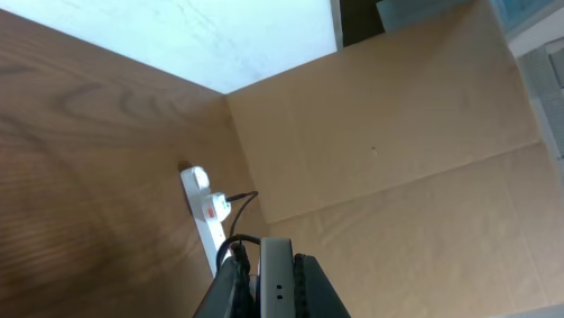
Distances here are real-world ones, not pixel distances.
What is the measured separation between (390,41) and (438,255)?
0.60 metres

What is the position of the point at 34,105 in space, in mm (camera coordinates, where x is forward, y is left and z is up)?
(393, 272, 59)

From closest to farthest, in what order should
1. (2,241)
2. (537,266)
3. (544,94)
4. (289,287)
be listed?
(289,287) → (2,241) → (537,266) → (544,94)

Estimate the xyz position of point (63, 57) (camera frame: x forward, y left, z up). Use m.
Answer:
(0.463, 0.283, 0.131)

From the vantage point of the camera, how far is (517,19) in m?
2.77

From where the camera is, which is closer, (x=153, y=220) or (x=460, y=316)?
(x=153, y=220)

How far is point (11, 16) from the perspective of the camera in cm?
39.9

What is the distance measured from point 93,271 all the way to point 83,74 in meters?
0.26

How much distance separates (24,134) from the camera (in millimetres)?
369

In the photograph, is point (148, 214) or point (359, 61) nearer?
point (148, 214)

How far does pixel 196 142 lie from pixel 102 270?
41.6cm

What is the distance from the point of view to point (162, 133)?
0.66 metres

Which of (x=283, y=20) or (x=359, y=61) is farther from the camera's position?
(x=359, y=61)

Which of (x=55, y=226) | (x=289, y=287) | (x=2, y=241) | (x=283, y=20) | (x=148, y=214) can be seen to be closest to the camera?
(x=289, y=287)

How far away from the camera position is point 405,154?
3.299 ft

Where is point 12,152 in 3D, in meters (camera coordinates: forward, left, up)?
(0.350, 0.262, 0.006)

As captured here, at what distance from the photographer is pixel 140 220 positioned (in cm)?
51.3

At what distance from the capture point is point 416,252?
1008mm

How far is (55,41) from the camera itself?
0.46 m

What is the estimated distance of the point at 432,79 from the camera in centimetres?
97.8

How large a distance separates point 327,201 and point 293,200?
0.10 m

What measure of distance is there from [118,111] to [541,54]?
3.49 metres

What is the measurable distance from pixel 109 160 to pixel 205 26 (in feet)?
0.88
